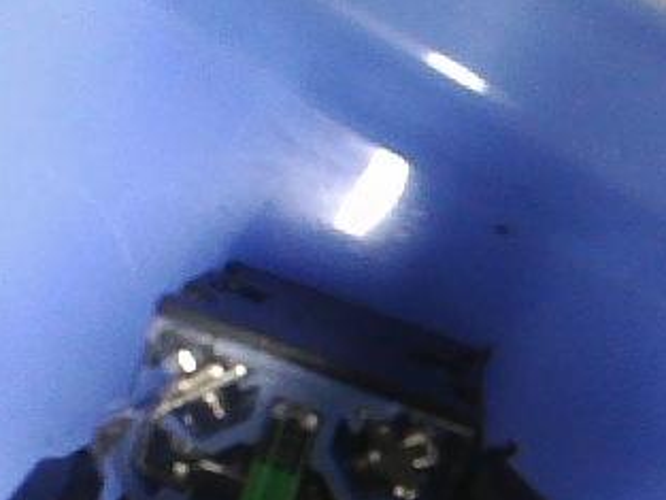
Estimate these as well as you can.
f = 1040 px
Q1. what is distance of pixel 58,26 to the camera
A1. 127 mm

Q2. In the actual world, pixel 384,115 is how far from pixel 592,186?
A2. 25 mm

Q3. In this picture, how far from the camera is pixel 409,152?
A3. 122 mm

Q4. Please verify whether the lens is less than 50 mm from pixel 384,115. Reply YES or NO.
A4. NO

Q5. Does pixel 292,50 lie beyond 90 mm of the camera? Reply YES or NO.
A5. YES

